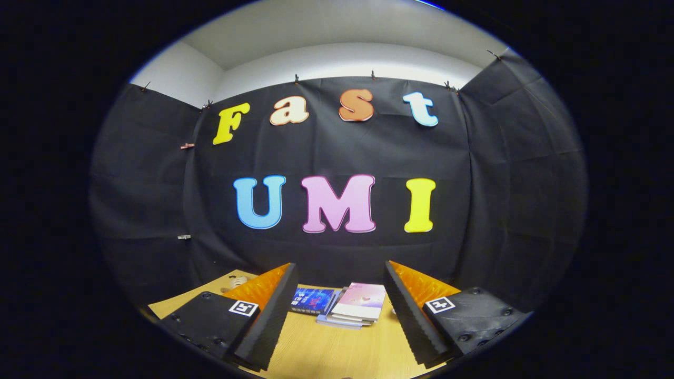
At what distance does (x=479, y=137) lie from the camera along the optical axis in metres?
0.711

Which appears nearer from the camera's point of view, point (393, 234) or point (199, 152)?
point (393, 234)

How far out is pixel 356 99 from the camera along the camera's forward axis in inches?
34.22

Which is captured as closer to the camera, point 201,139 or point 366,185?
point 366,185

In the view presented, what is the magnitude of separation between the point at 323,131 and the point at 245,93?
2.632 feet

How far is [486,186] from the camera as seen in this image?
69.3 centimetres

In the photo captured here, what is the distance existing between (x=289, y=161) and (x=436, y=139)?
826mm

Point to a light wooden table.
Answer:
(326, 352)

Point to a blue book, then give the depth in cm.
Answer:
[311, 301], 52.7 cm

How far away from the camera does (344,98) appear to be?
0.874 metres

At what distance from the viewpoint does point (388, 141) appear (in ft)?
2.757

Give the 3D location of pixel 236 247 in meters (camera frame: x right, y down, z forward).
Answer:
(-0.648, 0.366, 0.890)

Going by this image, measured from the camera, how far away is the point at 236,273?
846 millimetres

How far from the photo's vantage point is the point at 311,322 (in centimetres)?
45.5

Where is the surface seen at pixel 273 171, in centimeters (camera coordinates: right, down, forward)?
(-36.7, -15.1, 87.6)

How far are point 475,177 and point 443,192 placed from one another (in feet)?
0.829

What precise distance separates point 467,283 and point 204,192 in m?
1.808

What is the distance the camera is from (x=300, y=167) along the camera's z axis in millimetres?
864
